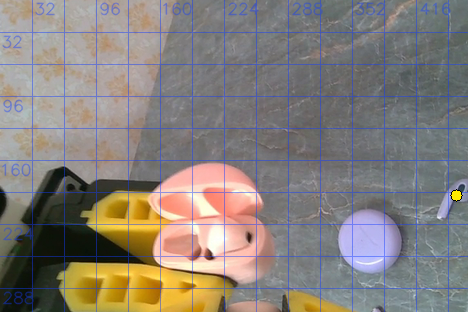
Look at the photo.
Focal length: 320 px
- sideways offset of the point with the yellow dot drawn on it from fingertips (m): right by 0.135
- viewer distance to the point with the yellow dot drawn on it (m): 0.213
